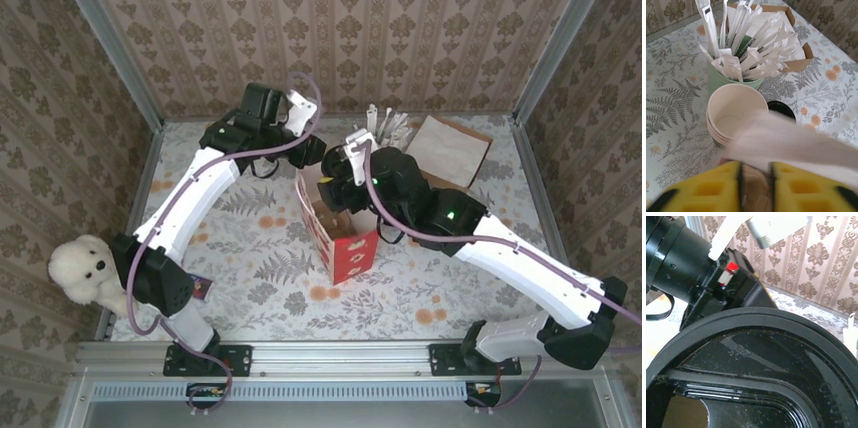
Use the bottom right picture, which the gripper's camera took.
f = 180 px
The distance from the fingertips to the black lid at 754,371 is 0.025 m.
